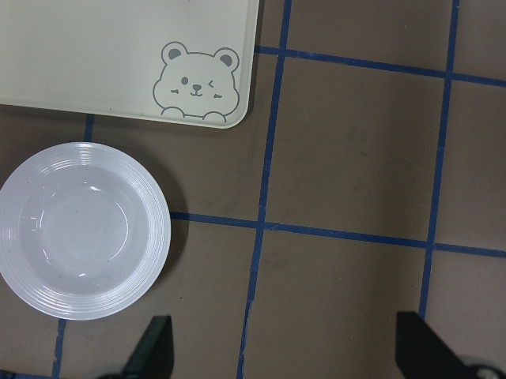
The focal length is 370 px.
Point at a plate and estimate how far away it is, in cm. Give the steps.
Location: (82, 228)
Edge pixels: (85, 142), (85, 320)
Span in the image = 320 - 142 = 178 px
Physical span ≈ 22.3 cm
Depth = focal length × physical span / span in the image = 370 × 22.3 / 178 = 46.4 cm
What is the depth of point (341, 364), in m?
0.504
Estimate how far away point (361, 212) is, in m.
0.506
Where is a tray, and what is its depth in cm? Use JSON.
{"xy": [96, 56], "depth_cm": 49.1}
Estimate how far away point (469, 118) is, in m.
0.513
